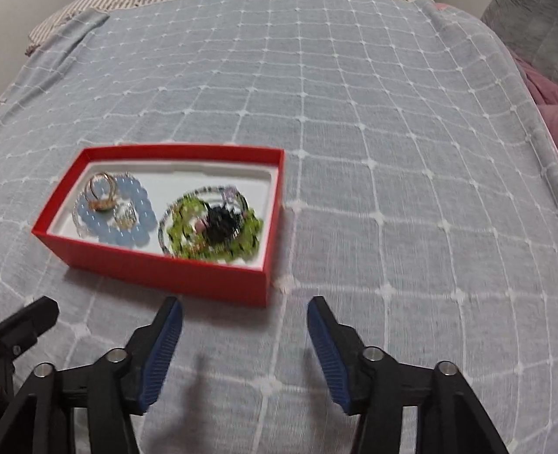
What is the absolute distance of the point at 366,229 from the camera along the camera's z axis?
212 millimetres

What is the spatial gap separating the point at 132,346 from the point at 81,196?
6.61 inches

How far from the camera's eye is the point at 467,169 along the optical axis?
0.887 ft

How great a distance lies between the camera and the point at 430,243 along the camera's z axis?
0.679 feet

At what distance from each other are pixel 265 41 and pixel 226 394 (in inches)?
24.83

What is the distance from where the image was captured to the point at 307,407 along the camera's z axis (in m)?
0.133

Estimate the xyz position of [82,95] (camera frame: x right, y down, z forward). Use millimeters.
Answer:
(-386, -273, 383)

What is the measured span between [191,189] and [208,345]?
108mm

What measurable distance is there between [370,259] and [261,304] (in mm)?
90

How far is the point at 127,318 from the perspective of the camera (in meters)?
0.160

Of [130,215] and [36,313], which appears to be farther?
[130,215]

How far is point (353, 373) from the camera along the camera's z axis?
0.239 ft

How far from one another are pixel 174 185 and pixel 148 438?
0.178 meters

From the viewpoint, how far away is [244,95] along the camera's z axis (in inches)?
13.55

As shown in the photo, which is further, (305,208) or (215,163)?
(305,208)

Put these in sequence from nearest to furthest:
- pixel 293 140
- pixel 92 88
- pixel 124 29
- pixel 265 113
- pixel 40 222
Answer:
1. pixel 40 222
2. pixel 293 140
3. pixel 265 113
4. pixel 92 88
5. pixel 124 29

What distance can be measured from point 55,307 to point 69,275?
0.094 meters

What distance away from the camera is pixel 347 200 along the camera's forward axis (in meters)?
0.231

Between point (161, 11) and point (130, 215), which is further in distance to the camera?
point (161, 11)

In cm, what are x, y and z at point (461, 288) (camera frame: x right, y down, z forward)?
(15.5, 4.9, 18.2)

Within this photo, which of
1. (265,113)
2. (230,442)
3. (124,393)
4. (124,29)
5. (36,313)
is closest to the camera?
(124,393)

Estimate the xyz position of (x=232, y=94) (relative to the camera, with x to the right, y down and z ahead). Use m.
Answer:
(-0.062, -0.191, 0.347)

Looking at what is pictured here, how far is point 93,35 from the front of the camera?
53.3 centimetres
